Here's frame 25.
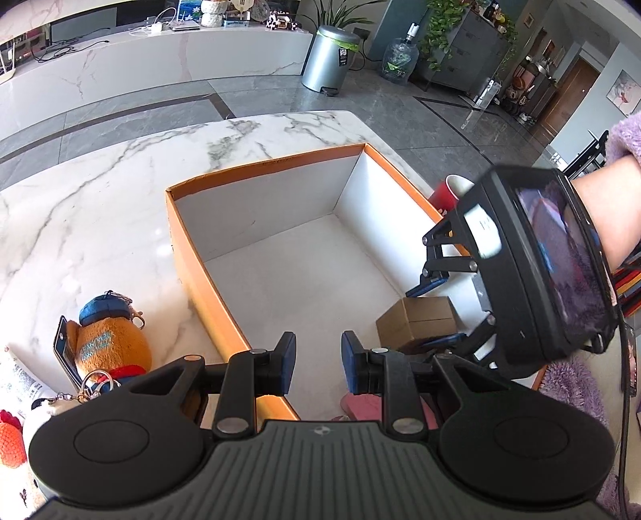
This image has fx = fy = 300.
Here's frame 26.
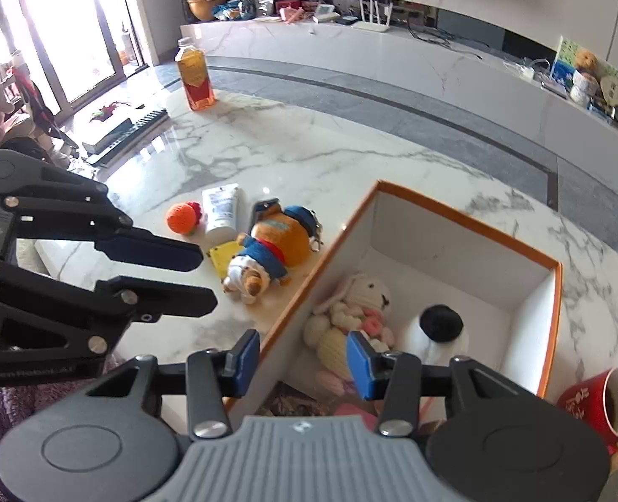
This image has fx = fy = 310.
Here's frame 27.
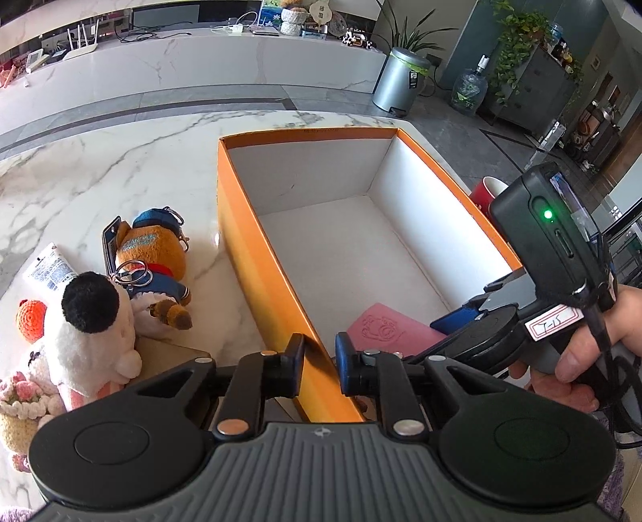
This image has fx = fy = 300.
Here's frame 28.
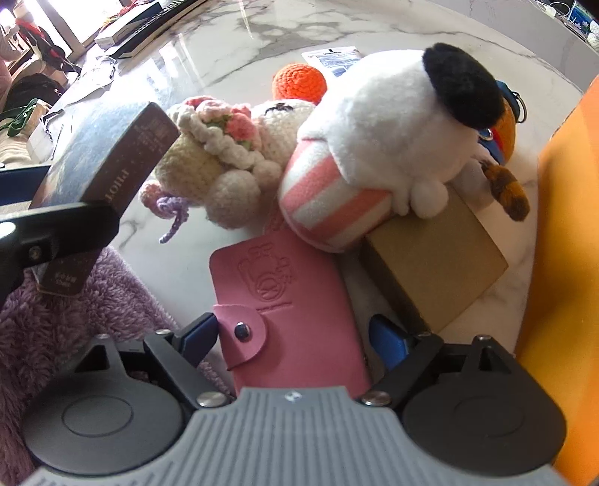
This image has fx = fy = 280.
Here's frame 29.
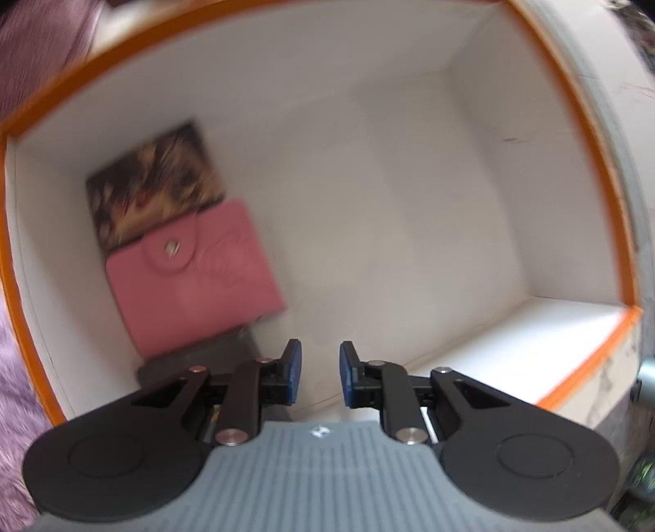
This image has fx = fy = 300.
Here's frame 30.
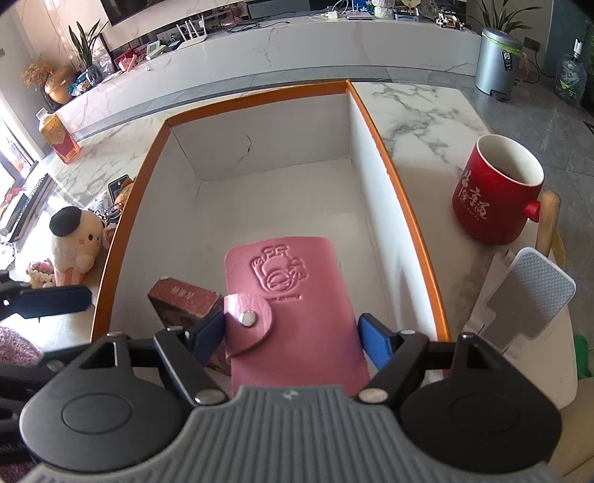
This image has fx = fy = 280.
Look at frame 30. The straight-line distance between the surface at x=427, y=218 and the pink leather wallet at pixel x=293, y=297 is 23 centimetres.
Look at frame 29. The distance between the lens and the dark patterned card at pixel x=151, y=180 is 18 centimetres.
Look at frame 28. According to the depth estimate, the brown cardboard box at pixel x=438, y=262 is 14 centimetres from the camera.
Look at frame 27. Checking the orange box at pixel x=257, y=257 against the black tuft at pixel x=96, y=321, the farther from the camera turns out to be the orange box.
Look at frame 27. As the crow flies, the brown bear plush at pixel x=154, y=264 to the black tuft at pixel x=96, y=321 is 10 centimetres.
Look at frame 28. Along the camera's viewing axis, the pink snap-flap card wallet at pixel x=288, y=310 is 13 centimetres out.
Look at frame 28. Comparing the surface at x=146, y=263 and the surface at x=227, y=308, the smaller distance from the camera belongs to the surface at x=227, y=308.
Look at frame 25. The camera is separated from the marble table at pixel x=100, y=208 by 28 centimetres.
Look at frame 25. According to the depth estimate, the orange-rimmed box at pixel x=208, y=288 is 16 centimetres from the camera.
